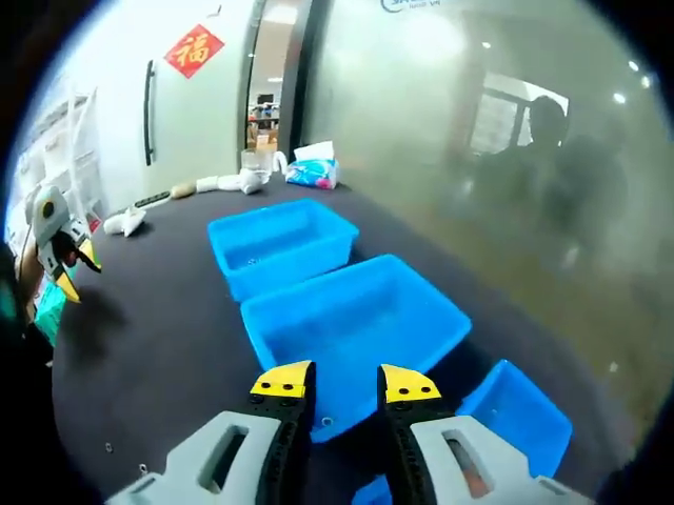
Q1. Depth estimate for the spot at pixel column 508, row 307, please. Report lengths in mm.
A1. 270

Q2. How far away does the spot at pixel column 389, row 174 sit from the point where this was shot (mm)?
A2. 438

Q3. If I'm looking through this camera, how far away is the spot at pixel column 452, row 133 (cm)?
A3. 29.7

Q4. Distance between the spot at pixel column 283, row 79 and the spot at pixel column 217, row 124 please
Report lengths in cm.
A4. 94.8

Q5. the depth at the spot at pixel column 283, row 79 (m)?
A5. 0.560

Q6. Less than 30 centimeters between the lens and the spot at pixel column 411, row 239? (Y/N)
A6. N

